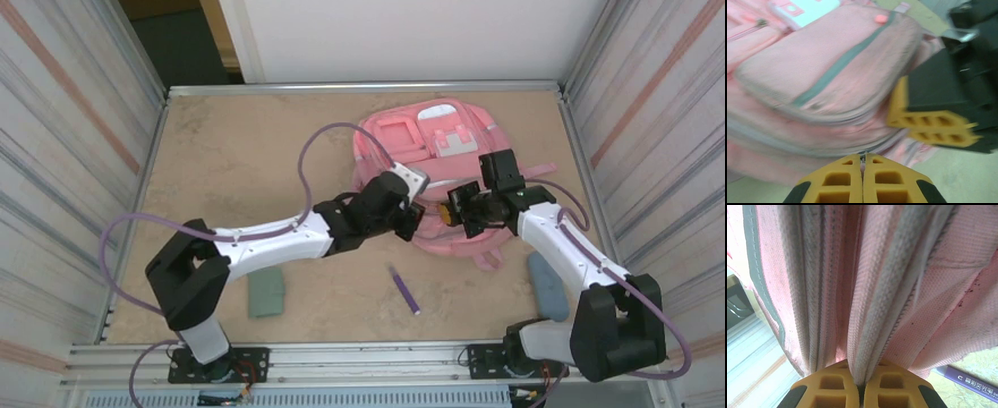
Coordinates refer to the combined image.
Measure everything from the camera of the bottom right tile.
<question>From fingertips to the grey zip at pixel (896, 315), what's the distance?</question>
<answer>Around 48 mm to the grey zip at pixel (896, 315).</answer>
